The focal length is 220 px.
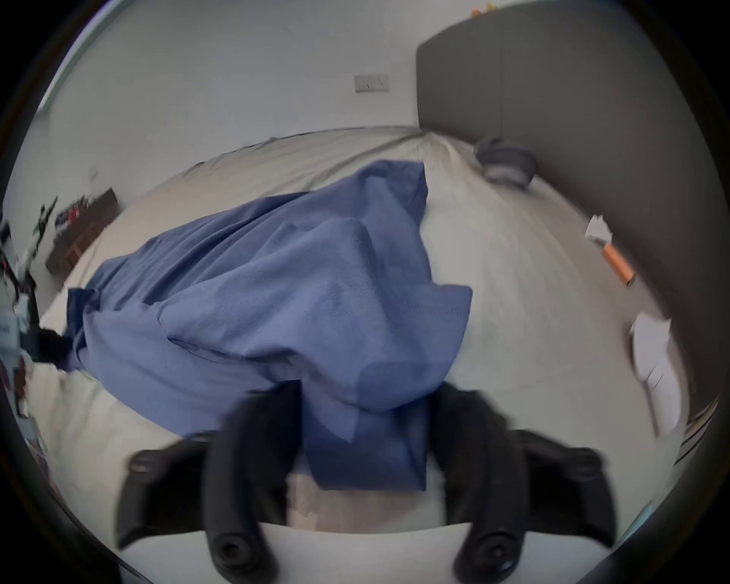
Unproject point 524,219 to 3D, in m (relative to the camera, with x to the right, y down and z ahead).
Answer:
(0.207, -0.094, 0.220)

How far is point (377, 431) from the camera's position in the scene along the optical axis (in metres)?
0.091

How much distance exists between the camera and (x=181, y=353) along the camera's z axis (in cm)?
12.8

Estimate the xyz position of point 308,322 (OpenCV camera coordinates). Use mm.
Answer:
(-28, 15, 103)

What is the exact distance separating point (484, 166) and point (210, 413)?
0.493m

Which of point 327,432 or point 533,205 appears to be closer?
point 327,432

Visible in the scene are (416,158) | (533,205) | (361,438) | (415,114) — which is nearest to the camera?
(361,438)

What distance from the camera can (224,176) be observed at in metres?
0.478

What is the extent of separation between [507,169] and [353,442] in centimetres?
41.9

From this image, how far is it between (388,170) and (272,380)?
0.741ft

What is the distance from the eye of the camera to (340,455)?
8.6 centimetres

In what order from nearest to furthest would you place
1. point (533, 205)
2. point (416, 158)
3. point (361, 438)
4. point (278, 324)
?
point (361, 438), point (278, 324), point (533, 205), point (416, 158)

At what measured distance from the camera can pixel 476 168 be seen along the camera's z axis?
0.354m

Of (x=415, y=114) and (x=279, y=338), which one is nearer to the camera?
(x=279, y=338)

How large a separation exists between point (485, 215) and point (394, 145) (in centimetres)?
41.7

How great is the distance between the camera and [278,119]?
2.775 feet

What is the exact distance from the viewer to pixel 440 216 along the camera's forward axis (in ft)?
0.735

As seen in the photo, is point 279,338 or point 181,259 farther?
point 181,259

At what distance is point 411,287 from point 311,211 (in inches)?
4.95

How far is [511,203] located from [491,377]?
0.269 meters

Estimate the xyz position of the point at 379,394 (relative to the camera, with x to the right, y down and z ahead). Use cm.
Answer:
(0.6, 4.5, 8.8)

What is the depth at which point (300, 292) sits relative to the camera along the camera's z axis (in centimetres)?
12.0

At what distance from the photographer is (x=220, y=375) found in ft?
0.390
